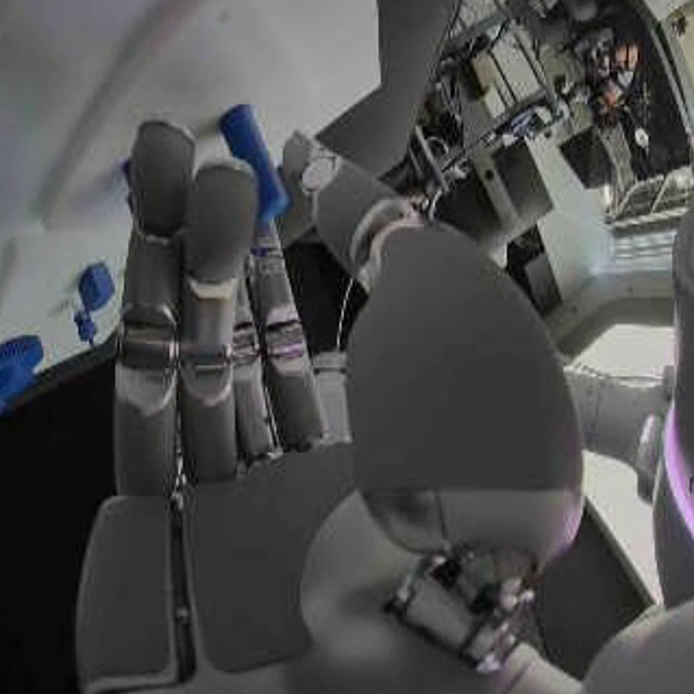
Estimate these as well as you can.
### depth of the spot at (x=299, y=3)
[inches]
3.0 in

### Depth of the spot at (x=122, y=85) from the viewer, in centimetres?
5.8 cm

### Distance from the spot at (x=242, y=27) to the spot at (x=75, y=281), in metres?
0.159 m

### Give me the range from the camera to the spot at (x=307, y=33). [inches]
3.7 in

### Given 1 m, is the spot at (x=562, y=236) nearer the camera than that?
no

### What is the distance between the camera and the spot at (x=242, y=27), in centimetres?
7.1 cm

